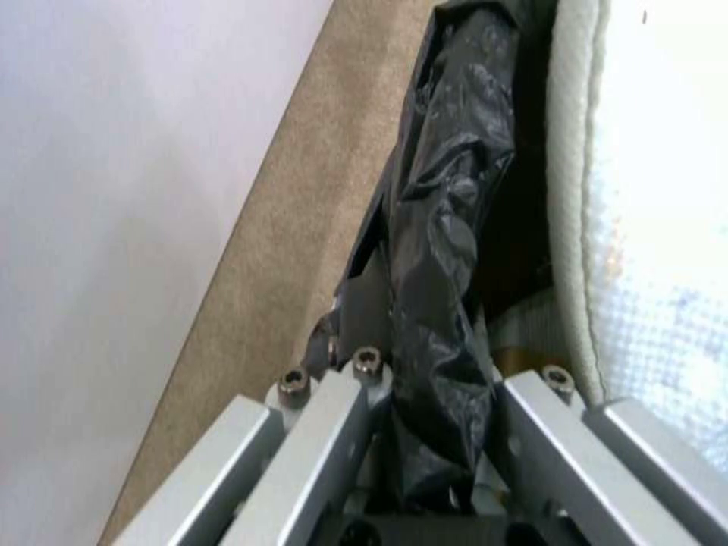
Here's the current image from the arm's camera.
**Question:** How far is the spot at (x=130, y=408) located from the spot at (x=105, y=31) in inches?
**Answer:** 11.2 in.

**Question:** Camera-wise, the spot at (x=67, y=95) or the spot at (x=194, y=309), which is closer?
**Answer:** The spot at (x=67, y=95).

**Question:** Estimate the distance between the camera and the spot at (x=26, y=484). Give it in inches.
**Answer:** 11.2 in.

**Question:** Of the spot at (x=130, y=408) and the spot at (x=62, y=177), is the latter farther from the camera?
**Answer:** No.

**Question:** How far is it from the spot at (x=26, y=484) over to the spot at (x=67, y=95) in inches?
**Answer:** 8.8 in.

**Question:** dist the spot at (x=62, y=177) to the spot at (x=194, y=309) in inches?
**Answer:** 10.1 in.

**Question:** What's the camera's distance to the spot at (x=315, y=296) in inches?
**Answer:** 21.0 in.

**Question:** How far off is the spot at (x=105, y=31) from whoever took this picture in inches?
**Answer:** 10.0 in.

